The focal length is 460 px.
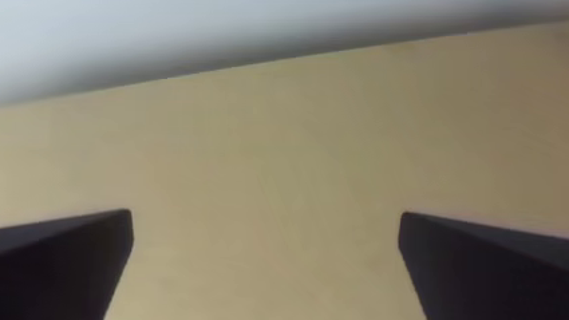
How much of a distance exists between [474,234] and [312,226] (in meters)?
0.352

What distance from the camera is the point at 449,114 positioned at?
1.740ft

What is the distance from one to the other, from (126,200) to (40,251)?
1.306ft

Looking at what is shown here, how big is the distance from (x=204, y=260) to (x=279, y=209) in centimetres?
8.8

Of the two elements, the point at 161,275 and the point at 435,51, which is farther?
the point at 435,51

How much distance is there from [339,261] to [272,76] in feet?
0.899

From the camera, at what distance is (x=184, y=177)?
1.539 feet

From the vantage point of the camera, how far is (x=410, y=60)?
606 millimetres

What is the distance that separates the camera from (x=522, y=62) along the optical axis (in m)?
0.605

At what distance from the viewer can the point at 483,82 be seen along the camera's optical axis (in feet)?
1.881

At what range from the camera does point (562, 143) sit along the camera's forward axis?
49.2cm

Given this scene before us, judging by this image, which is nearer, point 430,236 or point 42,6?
point 430,236

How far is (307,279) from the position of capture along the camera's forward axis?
391mm

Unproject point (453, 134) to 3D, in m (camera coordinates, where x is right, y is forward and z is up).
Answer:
(0.194, 0.507, 0.026)

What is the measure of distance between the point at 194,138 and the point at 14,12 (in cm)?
37.6

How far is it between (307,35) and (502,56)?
0.330 meters

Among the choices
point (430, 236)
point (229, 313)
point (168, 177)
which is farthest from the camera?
point (168, 177)

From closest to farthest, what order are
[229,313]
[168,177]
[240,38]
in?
1. [229,313]
2. [168,177]
3. [240,38]

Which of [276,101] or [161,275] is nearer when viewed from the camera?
[161,275]

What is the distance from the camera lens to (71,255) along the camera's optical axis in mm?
79

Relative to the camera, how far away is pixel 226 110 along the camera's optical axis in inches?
21.25

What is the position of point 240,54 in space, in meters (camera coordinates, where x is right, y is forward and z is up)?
(-0.074, 0.762, 0.178)

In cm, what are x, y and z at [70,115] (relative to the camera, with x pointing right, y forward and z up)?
(-26.7, 53.3, 5.1)
